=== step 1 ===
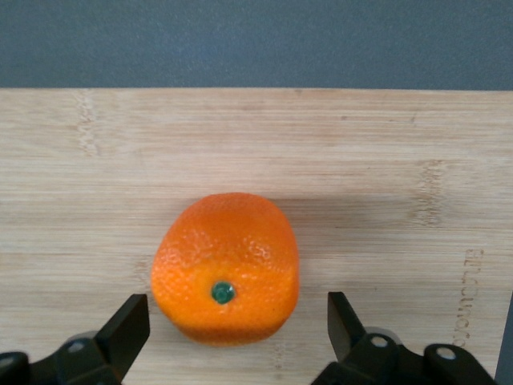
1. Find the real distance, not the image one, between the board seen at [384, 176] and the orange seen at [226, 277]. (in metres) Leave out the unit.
0.101
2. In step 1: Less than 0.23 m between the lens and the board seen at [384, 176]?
Yes
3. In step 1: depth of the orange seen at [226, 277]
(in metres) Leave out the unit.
0.118
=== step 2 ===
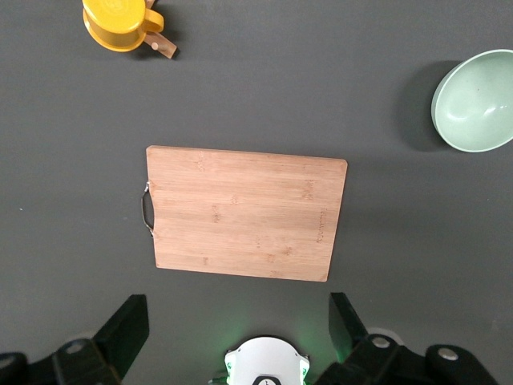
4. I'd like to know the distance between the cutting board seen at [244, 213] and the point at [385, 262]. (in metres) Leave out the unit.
0.282
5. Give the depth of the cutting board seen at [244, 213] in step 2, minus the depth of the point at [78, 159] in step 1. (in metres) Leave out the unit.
0.379
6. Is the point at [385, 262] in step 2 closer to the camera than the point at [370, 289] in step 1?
No
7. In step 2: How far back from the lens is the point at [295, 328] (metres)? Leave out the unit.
0.654
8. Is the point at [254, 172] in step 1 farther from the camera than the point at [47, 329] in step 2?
No
